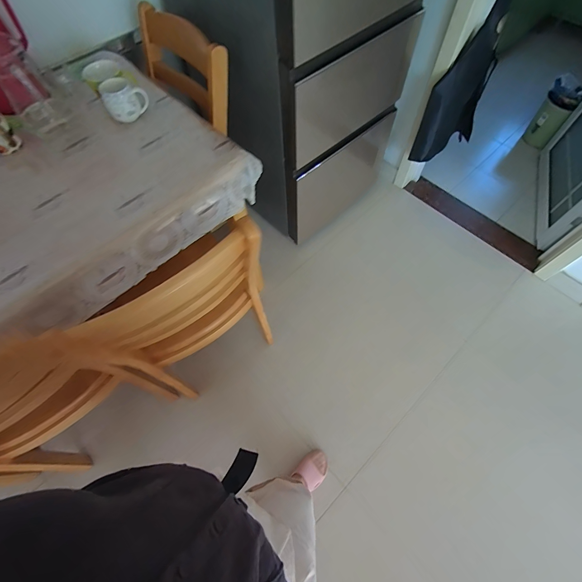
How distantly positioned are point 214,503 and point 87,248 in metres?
0.639

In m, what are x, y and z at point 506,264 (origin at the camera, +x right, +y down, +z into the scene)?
(1.052, -0.126, 1.464)

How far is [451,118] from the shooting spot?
4.459ft

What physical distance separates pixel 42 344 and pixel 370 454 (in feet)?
3.683

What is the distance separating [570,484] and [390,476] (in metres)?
0.754

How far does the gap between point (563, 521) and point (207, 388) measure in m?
1.509

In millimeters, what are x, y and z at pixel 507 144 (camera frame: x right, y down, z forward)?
(1452, -984, 2025)

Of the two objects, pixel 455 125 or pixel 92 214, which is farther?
pixel 455 125

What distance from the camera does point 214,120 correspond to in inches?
39.94

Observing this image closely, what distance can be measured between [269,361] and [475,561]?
116.4 centimetres

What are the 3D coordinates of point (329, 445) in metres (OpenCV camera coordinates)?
(0.159, 0.635, 1.226)

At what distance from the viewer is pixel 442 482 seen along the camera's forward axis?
1440 mm

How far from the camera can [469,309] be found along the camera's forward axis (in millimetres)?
1455

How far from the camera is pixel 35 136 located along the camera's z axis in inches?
34.14

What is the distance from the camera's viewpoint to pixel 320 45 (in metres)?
0.822

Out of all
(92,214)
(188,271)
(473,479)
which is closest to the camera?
(188,271)

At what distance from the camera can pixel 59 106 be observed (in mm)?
887

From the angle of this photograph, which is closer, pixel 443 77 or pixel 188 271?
pixel 188 271

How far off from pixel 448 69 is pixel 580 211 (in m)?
0.834

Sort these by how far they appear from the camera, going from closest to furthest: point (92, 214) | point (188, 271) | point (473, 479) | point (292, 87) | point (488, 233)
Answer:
1. point (188, 271)
2. point (92, 214)
3. point (292, 87)
4. point (473, 479)
5. point (488, 233)

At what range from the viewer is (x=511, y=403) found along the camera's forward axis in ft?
5.189

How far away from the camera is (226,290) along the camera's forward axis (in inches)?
31.84

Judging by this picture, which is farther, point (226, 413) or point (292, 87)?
point (226, 413)
